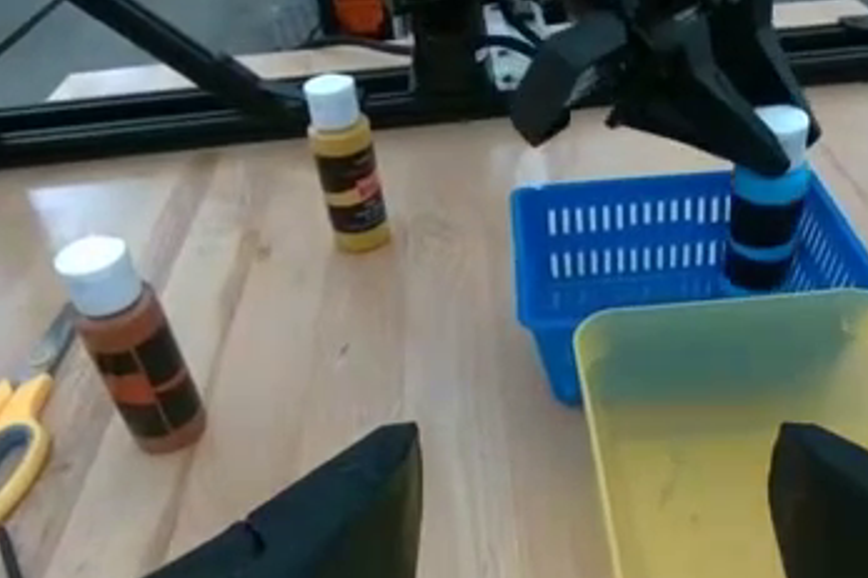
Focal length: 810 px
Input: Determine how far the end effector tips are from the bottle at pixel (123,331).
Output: 27 centimeters.
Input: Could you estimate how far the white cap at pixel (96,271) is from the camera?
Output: 31 centimeters.
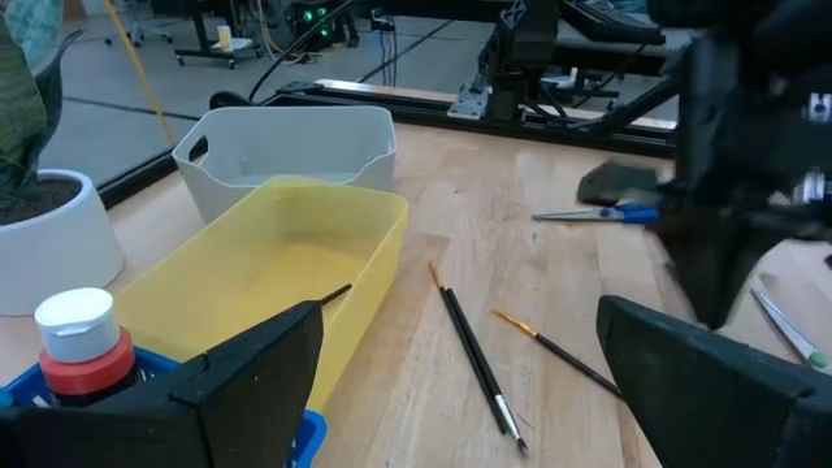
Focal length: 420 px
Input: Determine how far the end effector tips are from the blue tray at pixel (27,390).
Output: 22 centimeters.
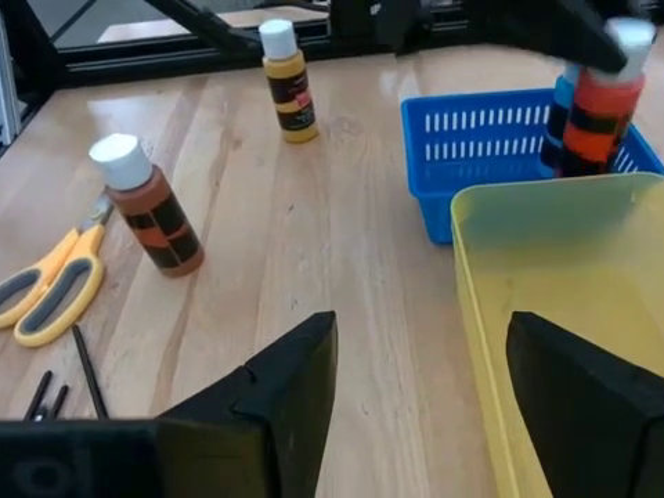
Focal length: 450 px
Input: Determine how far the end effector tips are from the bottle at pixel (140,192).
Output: 22 centimeters.
